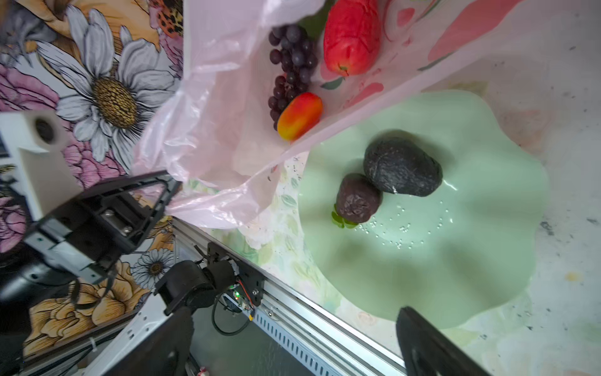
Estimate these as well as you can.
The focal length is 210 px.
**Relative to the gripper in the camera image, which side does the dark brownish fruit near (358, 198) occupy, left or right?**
right

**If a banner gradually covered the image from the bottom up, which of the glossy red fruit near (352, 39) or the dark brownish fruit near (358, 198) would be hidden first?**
the dark brownish fruit

